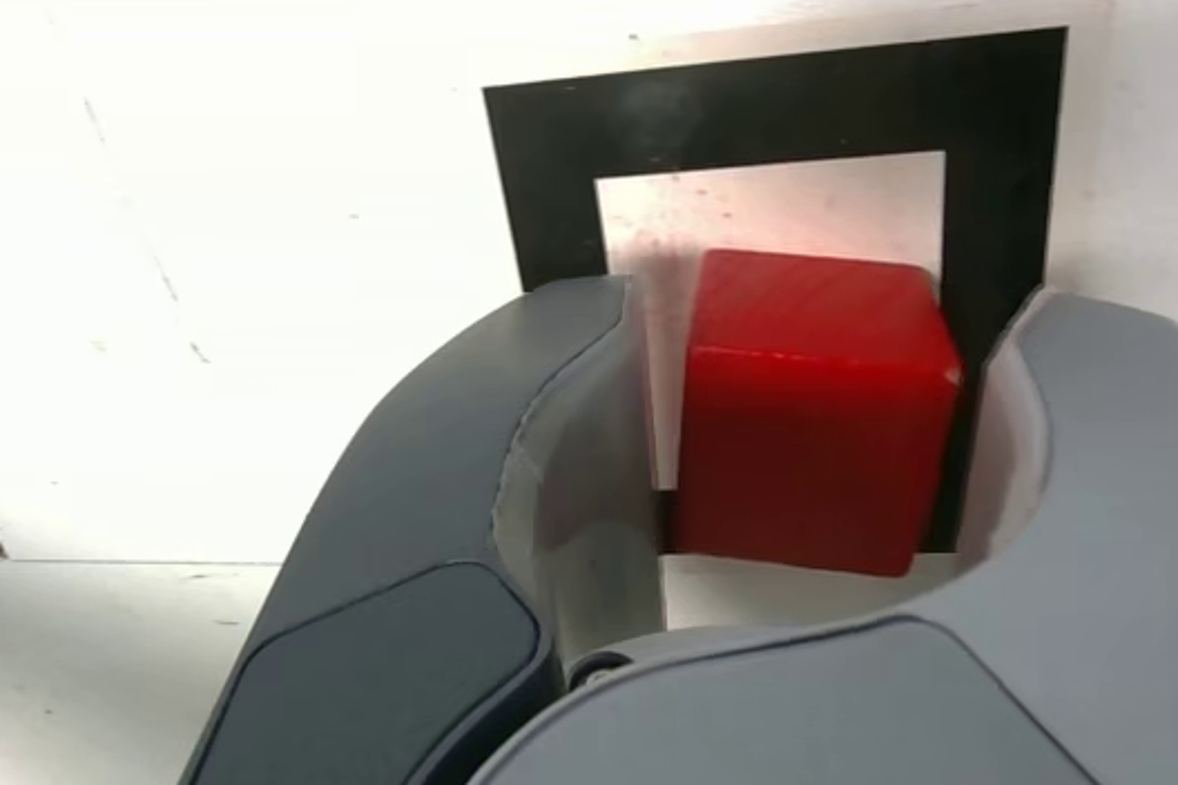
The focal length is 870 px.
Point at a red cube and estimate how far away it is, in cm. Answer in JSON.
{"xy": [822, 362], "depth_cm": 12.5}
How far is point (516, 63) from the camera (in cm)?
15.2
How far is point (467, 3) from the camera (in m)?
0.149
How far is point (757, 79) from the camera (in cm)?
14.8
